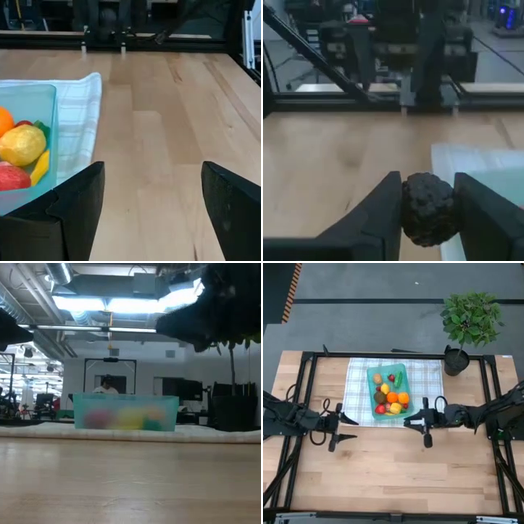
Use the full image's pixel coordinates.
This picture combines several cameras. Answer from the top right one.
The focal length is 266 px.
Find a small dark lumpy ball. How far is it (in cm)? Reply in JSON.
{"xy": [427, 208], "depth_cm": 9.2}
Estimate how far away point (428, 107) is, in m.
0.55
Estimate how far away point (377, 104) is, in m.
0.57
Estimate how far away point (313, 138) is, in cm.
48.0
